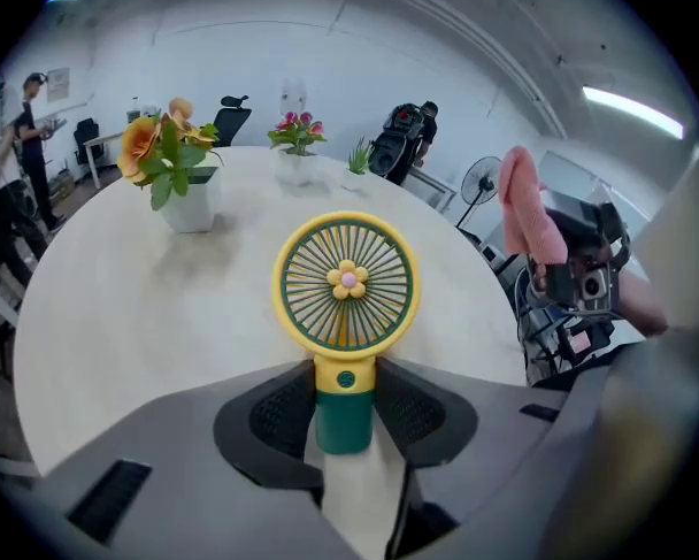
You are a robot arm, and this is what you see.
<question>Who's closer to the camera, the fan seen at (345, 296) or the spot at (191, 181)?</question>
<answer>fan seen at (345, 296)</answer>
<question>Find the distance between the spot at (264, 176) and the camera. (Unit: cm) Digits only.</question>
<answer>34.2</answer>
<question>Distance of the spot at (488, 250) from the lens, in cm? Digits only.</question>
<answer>273.1</answer>
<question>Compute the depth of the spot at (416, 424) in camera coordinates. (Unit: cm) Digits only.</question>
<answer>6.2</answer>
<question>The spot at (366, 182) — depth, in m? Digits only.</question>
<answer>0.534</answer>
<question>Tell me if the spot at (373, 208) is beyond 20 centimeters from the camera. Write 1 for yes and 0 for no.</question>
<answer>1</answer>
